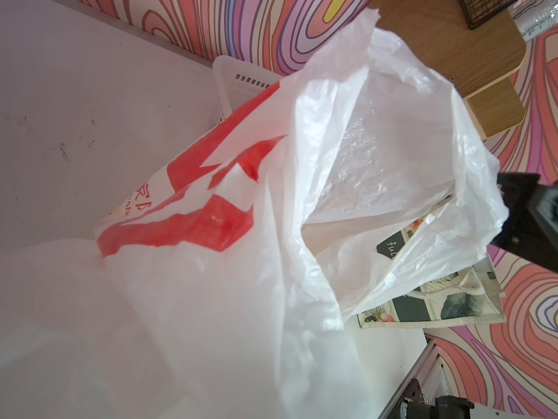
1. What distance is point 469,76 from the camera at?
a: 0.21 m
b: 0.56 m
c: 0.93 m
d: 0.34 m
d: 0.34 m
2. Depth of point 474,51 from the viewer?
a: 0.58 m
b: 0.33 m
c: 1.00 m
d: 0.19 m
b: 0.33 m
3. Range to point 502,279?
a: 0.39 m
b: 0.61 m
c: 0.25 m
b: 0.61 m
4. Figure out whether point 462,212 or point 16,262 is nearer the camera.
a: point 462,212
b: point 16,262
a: point 462,212
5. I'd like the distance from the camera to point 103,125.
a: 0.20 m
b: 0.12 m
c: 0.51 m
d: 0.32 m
d: 0.32 m
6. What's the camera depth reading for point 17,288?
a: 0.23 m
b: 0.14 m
a: 0.23 m
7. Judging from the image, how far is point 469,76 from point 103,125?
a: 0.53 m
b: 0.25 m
a: 0.53 m
